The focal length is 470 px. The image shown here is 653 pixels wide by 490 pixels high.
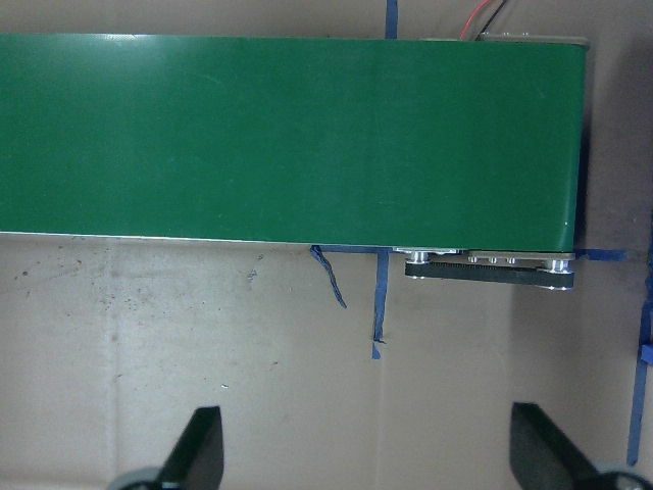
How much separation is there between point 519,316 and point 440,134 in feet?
0.63

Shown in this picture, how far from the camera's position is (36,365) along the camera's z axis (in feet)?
1.47

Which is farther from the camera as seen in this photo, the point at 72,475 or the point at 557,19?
the point at 72,475

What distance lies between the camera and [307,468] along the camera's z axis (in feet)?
1.48

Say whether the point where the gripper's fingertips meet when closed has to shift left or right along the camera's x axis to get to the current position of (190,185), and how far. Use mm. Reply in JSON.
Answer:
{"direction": "left", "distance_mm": 116}

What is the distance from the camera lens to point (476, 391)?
0.44m

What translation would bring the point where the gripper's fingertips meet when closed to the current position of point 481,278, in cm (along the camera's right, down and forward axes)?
(10.6, -3.2, 20.7)

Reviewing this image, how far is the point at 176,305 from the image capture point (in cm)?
44.0

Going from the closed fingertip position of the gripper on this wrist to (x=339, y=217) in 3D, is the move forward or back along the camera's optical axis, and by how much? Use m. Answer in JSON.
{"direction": "forward", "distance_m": 0.196}

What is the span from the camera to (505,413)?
1.439ft

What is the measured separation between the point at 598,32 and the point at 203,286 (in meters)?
0.41

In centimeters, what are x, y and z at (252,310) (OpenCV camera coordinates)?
(-7.0, 6.1, 43.8)

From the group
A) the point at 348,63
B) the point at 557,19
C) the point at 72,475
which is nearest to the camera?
the point at 348,63

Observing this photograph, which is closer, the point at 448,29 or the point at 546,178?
the point at 546,178

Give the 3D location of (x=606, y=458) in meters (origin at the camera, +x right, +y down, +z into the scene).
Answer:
(0.259, 0.199, 0.438)

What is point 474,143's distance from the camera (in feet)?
1.14

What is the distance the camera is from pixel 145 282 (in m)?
0.44

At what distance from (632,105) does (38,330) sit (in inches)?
22.65

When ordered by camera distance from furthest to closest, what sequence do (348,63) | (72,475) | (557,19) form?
(72,475)
(557,19)
(348,63)

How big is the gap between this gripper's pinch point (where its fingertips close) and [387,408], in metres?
0.30

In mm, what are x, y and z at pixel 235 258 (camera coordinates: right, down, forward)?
(-85, 13, 434)

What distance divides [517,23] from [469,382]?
320 millimetres

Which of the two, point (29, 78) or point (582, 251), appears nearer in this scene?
point (29, 78)

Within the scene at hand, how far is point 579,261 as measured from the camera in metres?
0.42

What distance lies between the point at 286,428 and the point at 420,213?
243mm

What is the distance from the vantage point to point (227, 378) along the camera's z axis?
17.51 inches

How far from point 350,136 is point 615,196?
0.25 m
